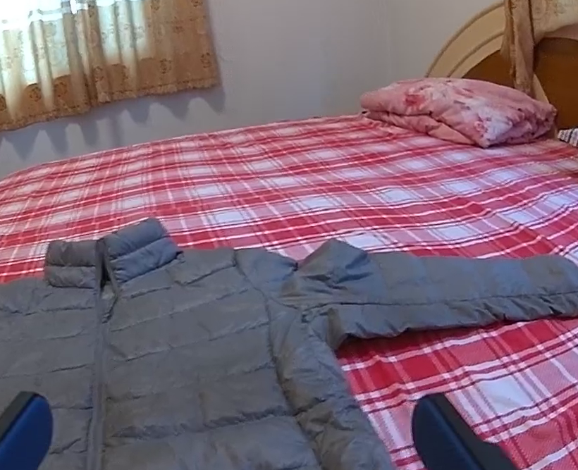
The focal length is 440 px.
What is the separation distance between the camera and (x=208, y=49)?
203.4 cm

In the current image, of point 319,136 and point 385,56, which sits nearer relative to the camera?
point 319,136

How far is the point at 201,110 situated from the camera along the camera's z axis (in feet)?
7.190

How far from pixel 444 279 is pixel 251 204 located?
0.403 m

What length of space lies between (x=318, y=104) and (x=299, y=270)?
2008 mm

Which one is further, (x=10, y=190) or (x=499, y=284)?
(x=10, y=190)

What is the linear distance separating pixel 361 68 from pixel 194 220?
6.367 ft

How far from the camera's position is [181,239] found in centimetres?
66.4

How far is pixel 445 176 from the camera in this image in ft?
2.881

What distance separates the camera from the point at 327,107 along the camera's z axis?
237.9cm

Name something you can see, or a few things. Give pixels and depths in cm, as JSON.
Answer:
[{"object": "folded pink quilt", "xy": [460, 110], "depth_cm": 114.5}]

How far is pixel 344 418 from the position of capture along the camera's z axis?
302 mm

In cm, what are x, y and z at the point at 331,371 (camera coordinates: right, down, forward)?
(3.8, 11.3, 34.9)

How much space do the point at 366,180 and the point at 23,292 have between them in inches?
26.25

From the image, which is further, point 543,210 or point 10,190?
point 10,190

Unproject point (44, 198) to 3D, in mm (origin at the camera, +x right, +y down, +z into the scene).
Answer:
(-608, -103, 959)

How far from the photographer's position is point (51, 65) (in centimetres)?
179.6

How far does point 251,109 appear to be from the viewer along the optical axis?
226.7 centimetres
